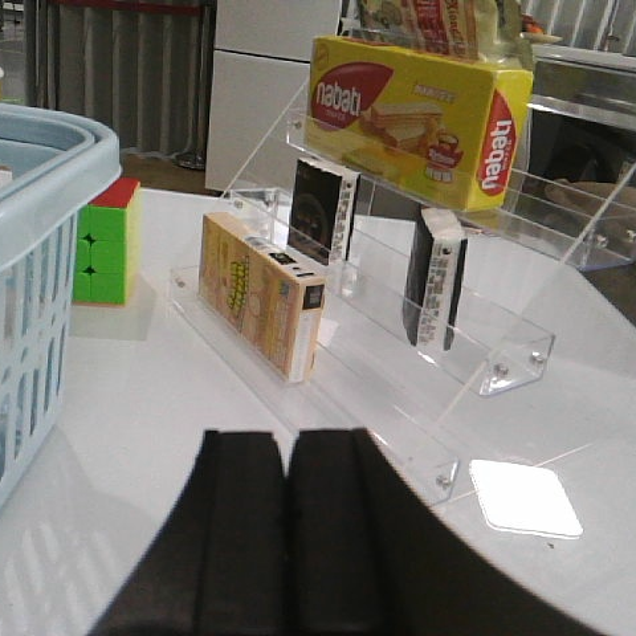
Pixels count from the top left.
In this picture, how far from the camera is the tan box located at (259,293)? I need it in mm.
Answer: The depth is 495 millimetres.
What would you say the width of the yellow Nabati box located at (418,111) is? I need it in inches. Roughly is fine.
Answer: Probably around 4 inches.
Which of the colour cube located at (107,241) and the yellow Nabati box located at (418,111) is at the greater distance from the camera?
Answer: My answer is the colour cube.
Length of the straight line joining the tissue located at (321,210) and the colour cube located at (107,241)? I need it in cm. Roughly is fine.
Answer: About 18 centimetres apart.
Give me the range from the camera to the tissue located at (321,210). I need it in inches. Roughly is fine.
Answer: 20 inches or so.
